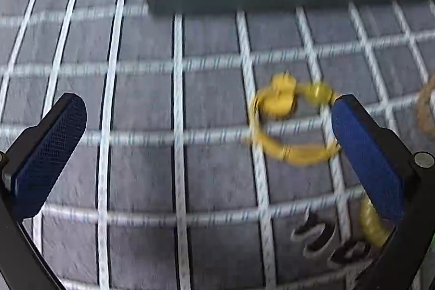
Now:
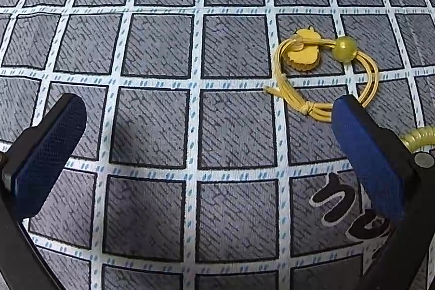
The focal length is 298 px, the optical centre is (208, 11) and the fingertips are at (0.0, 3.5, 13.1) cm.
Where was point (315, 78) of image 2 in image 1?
[291, 123]
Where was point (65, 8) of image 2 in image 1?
[53, 67]
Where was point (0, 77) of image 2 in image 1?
[0, 136]
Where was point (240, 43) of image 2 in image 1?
[218, 94]
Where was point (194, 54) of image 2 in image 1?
[175, 108]
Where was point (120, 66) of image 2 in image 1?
[109, 122]
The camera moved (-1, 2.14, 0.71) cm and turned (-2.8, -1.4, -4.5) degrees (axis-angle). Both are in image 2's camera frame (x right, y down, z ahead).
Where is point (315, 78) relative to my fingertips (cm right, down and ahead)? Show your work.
Same point in image 1: (291, 123)
Lens distortion: too large to triangulate
Depth ≈ 13.8 cm
Right of the camera ≈ 5.3 cm
Down from the camera ≈ 3.3 cm
Offset = (right, down, depth) − fingertips = (5.3, 3.3, 13.8) − (0.0, 3.5, 13.1) = (5.3, -0.2, 0.7) cm
Between the fingers? no
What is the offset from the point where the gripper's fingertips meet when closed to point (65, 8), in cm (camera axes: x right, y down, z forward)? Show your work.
Same point in image 1: (53, 67)
Lens distortion: too large to triangulate
Depth ≈ 16.3 cm
Right of the camera ≈ -8.6 cm
Down from the camera ≈ -0.1 cm
Offset = (right, down, depth) − fingertips = (-8.6, -0.1, 16.3) − (0.0, 3.5, 13.1) = (-8.6, -3.6, 3.2) cm
Between the fingers? no
